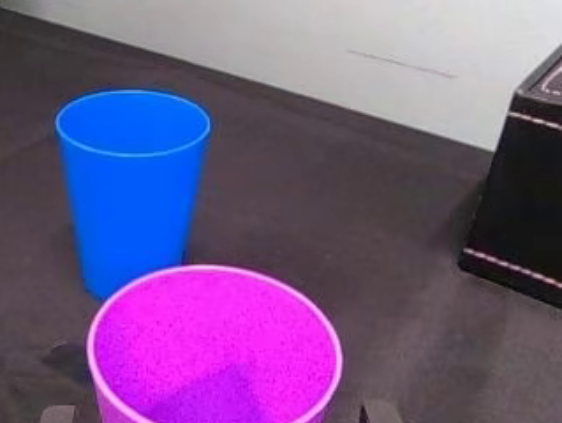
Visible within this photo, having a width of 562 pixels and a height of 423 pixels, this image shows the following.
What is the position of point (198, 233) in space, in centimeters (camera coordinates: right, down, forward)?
(-4.4, 1.1, 36.0)

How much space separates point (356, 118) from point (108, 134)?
9.34 inches

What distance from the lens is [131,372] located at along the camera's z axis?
199 millimetres

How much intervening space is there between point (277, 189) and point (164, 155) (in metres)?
0.156

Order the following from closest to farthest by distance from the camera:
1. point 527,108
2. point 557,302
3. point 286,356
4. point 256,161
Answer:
point 286,356 < point 527,108 < point 557,302 < point 256,161

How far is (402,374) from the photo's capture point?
29.2cm

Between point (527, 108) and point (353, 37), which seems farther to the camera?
point (353, 37)

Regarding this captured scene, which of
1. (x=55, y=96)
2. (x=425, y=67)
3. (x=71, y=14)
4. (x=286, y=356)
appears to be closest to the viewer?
(x=286, y=356)

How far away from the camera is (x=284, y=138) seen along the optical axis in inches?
18.39

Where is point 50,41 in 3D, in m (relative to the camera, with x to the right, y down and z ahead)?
(-0.201, -0.149, 0.581)

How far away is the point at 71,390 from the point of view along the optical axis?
0.255 m

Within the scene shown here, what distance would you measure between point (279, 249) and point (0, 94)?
256mm

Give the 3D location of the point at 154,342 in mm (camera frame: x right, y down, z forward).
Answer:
(-38, 39, 202)

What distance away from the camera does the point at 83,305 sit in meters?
0.299

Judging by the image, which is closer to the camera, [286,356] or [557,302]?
[286,356]

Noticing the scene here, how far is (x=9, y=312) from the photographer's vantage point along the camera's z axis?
0.287 meters

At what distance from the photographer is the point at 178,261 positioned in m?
0.307

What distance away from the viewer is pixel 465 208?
0.416m

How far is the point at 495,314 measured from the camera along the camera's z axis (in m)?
0.335

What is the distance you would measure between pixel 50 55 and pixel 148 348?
1.373 feet

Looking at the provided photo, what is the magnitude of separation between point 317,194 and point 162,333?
0.219 metres

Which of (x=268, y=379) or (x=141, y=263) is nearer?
(x=268, y=379)
